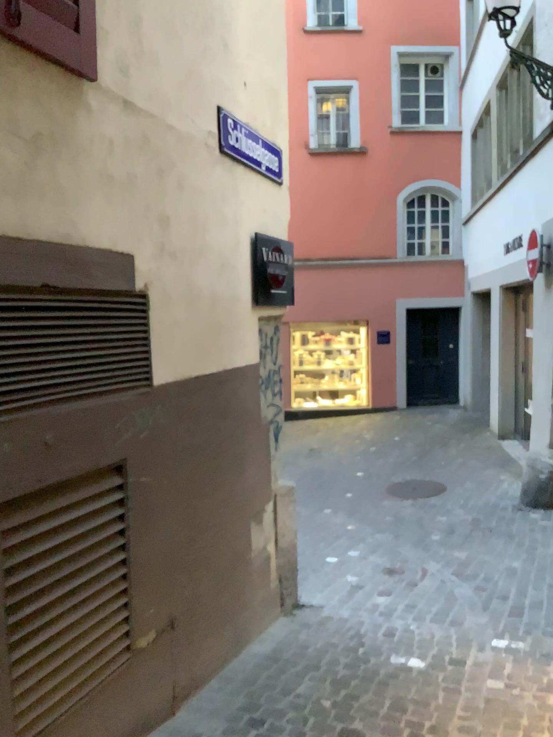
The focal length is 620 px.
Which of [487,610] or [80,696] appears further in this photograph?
[487,610]

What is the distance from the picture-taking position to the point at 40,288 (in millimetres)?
1881

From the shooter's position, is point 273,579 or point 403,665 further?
point 273,579

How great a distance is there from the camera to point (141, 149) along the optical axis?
7.79 feet

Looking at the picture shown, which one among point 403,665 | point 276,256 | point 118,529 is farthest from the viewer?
point 276,256

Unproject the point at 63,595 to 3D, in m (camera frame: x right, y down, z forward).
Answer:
(-0.69, 0.76, 2.00)

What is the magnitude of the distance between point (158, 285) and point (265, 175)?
143 cm

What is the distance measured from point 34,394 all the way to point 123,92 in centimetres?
117

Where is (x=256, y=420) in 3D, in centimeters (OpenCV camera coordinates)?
(-11, 35, 358)

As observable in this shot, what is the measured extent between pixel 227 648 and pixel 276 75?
3273mm

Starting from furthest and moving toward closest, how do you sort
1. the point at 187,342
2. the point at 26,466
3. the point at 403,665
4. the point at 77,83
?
the point at 403,665 > the point at 187,342 > the point at 77,83 > the point at 26,466

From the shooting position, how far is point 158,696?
251 cm

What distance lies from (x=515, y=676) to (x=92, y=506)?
2.37m

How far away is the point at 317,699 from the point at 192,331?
1747 millimetres

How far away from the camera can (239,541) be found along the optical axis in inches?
130

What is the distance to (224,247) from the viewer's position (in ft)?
10.2

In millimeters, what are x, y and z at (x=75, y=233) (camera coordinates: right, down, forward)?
(-650, -413, 2008)

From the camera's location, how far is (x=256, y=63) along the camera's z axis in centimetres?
348

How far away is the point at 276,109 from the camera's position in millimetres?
3762

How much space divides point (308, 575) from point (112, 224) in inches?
126

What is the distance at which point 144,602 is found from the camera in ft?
7.91

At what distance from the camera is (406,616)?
3854 millimetres

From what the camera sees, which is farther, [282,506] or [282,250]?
[282,506]
